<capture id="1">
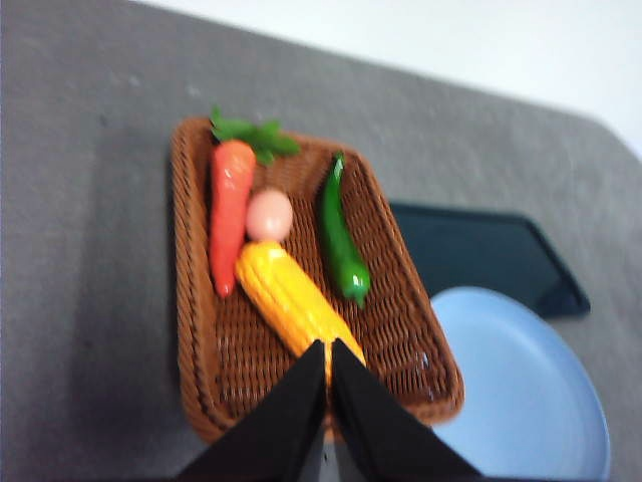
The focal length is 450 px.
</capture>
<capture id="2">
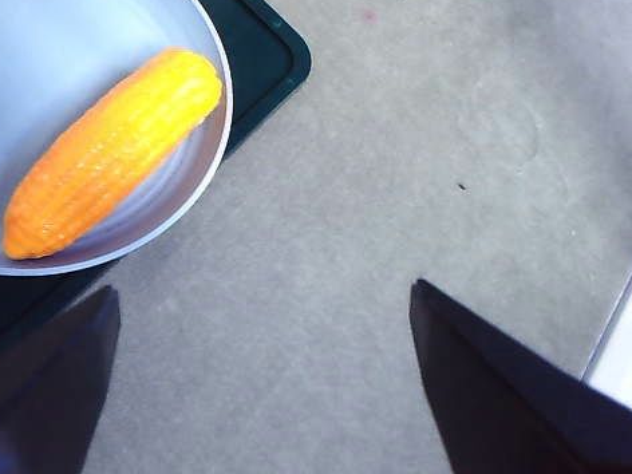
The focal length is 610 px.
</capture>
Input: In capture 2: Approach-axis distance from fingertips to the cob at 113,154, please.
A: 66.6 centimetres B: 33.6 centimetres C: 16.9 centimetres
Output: C
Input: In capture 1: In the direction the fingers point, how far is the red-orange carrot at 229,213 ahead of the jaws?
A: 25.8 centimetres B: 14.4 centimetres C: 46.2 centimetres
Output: A
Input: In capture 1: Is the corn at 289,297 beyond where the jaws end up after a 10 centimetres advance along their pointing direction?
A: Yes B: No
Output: A
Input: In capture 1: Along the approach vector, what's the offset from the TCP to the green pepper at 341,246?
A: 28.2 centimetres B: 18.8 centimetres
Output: A
